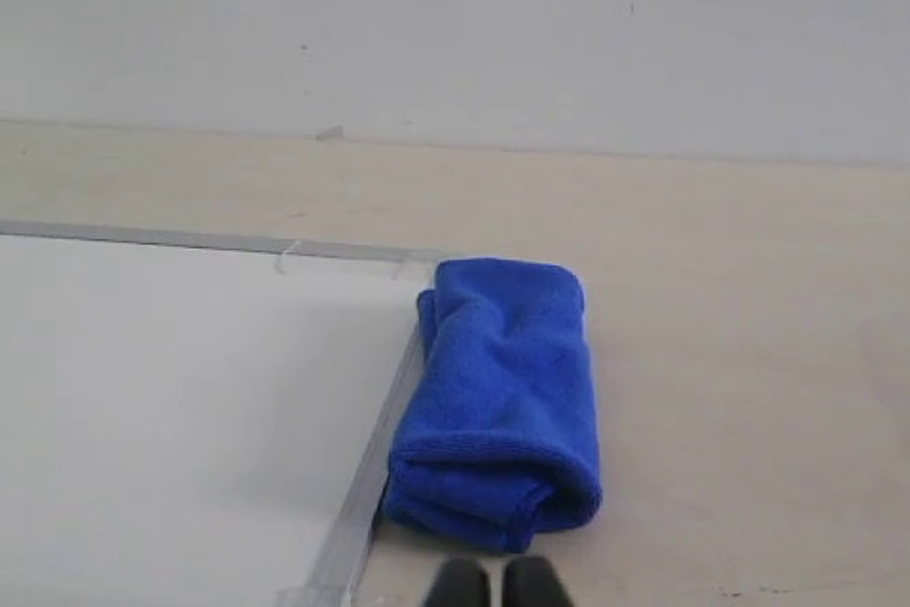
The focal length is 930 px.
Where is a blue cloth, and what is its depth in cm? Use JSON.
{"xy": [497, 399], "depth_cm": 37.5}
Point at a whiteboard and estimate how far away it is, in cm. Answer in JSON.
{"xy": [116, 403], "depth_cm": 42.6}
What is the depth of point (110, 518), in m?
0.37
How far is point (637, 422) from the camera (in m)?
0.42
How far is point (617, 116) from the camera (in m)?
0.64
